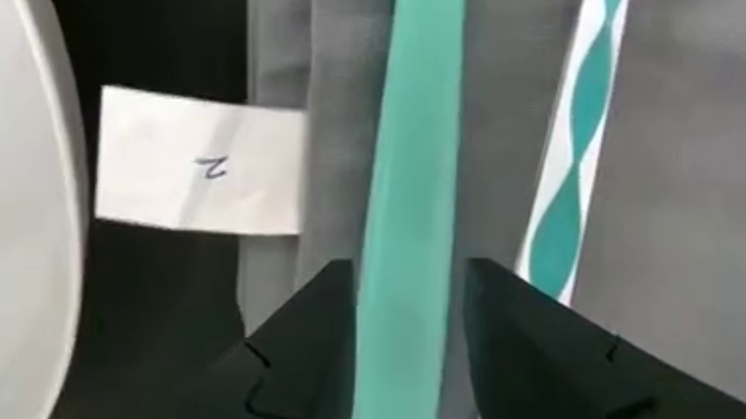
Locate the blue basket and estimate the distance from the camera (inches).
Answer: No blue basket in view, so I can't say.
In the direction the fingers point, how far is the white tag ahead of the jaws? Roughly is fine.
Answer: about 1 inch
